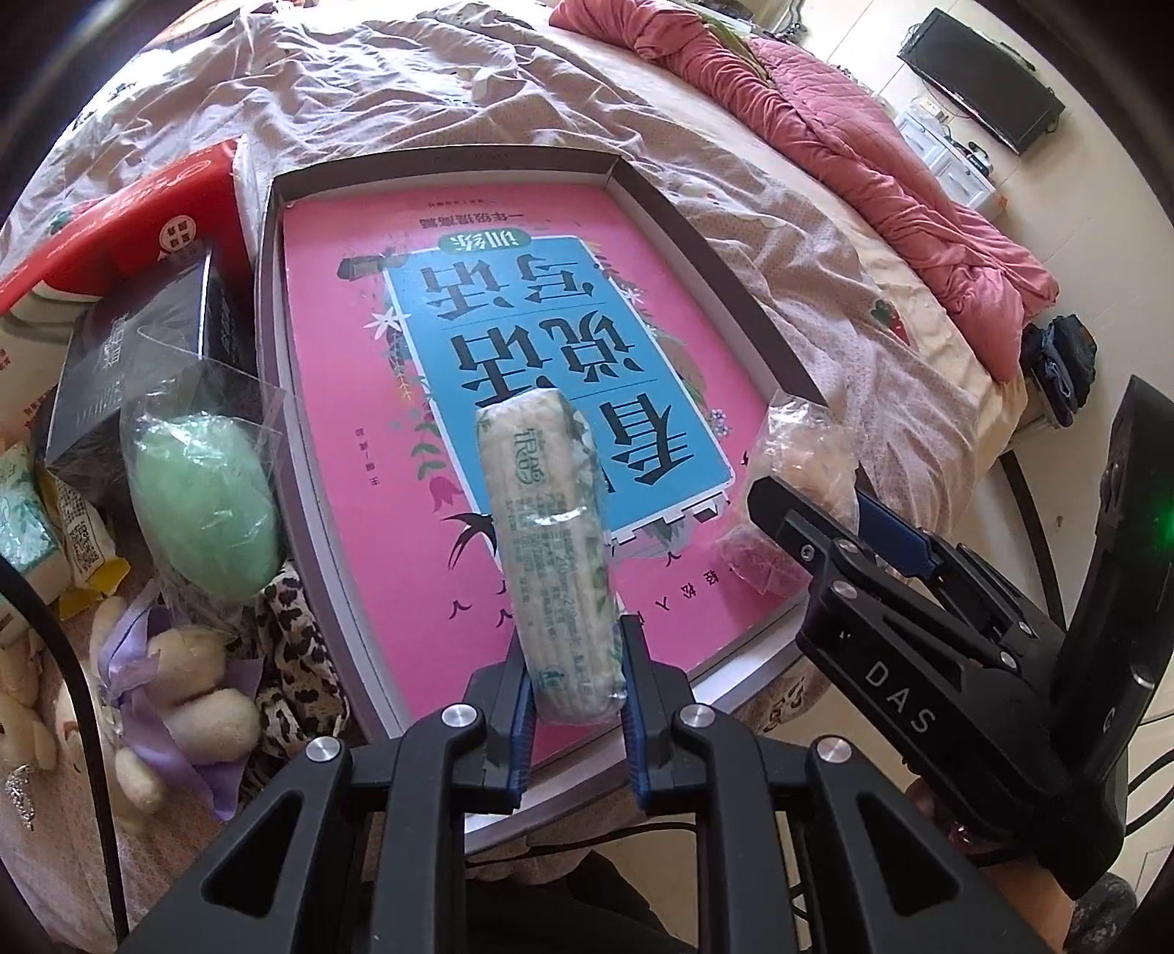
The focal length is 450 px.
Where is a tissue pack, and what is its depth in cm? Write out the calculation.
Location: (550, 543)
Opposite edges: (526, 392), (589, 723)
Size in the image = sqrt((589 - 526)**2 + (723 - 392)**2) = 337 px
Real size ~ 7.3 cm
Depth = focal length * real size / size in the image = 450 * 7.3 / 337 = 9.7 cm
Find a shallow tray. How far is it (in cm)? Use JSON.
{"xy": [646, 197], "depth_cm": 23.6}
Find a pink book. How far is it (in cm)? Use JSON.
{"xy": [367, 411], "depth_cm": 15.3}
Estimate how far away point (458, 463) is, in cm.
15.8
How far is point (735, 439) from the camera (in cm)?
20.6
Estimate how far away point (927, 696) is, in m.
0.07
